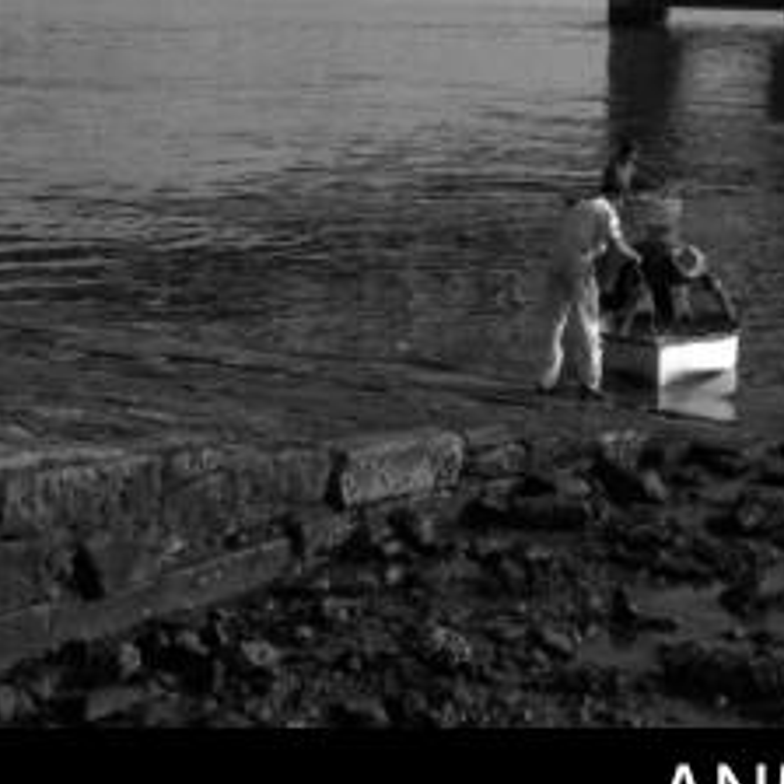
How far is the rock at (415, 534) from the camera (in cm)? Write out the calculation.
Opposite edges: (392, 530), (439, 530)
Actual size ≈ 28.8 cm
Size in pixels = 439 - 392 = 47 px
Focal length ≈ 2050 px
Distance from the camera = focal length * actual size / size in pixels = 2050 * 28.8 / 47 = 1256.2 cm
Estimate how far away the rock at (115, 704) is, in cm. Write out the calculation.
Opposite edges: (85, 706), (143, 700)
Actual size ≈ 28.0 cm
Size in pixels = sqrt((143 - 85)^2 + (706 - 700)^2) = 58 px
Distance from the camera = focal length * actual size / size in pixels = 2050 * 28.0 / 58 = 989.7 cm
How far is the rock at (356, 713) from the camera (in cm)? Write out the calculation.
Opposite edges: (328, 716), (390, 717)
Actual size ≈ 29.3 cm
Size in pixels = sqrt((390 - 328)^2 + (717 - 716)^2) = 62 px
Distance from the camera = focal length * actual size / size in pixels = 2050 * 29.3 / 62 = 968.8 cm
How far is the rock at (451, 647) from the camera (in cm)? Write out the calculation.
Opposite edges: (420, 647), (474, 647)
Actual size ≈ 27.4 cm
Size in pixels = 474 - 420 = 54 px
Distance from the camera = focal length * actual size / size in pixels = 2050 * 27.4 / 54 = 1040.2 cm
